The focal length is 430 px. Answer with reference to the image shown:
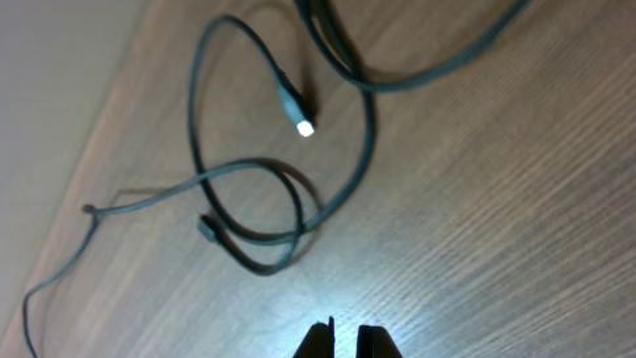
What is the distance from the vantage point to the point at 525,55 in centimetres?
20.3

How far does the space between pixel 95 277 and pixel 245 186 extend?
283mm

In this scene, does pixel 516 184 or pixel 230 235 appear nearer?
pixel 516 184

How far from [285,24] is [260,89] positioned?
0.051 m

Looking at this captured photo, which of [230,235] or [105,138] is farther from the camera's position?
[105,138]

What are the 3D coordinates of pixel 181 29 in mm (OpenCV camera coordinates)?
(-121, -134, 394)

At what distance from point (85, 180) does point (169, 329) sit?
22.6 centimetres

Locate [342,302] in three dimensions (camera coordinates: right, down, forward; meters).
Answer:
(0.017, 0.080, 0.274)

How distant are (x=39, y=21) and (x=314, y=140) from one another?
289mm

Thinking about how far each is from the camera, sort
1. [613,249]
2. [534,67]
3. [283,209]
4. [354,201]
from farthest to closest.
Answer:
[283,209] → [354,201] → [534,67] → [613,249]

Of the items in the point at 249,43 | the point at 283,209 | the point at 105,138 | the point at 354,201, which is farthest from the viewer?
the point at 105,138

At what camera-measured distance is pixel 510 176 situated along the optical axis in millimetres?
206

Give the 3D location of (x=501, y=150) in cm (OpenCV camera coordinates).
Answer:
(9.4, -1.5, 21.0)

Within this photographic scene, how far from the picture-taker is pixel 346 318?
271 millimetres

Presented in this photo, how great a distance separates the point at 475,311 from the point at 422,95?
12.2cm

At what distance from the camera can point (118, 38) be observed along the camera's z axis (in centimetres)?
44.9

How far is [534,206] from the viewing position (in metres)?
0.199

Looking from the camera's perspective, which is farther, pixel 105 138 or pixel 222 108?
pixel 105 138

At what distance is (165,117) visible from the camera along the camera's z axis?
0.411 meters

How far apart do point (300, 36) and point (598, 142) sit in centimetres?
20.0

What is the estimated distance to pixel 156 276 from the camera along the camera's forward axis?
0.420 meters

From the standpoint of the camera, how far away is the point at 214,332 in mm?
362

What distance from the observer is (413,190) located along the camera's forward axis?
24.2 cm
